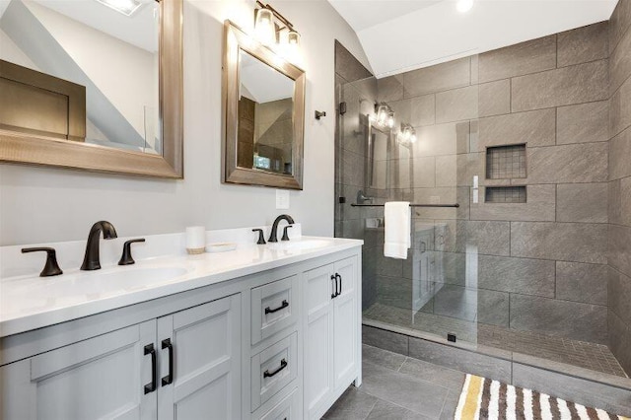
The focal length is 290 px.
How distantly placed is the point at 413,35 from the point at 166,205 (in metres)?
2.54

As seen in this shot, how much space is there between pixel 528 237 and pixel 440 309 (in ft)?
3.17

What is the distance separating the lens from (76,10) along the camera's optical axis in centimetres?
102

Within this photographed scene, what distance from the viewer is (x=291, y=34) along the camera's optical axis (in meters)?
1.82

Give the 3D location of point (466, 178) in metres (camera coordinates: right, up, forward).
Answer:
(1.18, 0.24, 2.30)

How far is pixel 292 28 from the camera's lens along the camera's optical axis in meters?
1.85

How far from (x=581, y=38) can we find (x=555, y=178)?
1.09 m

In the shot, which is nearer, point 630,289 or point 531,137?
point 630,289

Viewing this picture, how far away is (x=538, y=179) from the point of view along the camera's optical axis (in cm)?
242

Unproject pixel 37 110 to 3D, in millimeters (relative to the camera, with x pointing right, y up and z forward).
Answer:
(-873, 312, 926)

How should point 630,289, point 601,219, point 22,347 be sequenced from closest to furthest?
point 22,347, point 630,289, point 601,219

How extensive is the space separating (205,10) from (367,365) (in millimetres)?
2304

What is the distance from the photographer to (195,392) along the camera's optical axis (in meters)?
0.85

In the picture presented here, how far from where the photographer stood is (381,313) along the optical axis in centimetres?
249

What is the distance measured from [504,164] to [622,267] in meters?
1.08

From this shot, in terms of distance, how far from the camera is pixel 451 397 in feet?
5.52

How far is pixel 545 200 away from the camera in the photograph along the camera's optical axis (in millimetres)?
2398

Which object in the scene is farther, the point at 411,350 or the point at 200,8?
the point at 411,350

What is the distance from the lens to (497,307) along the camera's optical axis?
254 cm

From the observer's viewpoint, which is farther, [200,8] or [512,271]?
[512,271]

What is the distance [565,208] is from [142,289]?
114 inches

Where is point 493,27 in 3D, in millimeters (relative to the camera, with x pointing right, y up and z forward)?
(1473, 1514, 2436)

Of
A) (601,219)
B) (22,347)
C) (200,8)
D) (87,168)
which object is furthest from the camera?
(601,219)
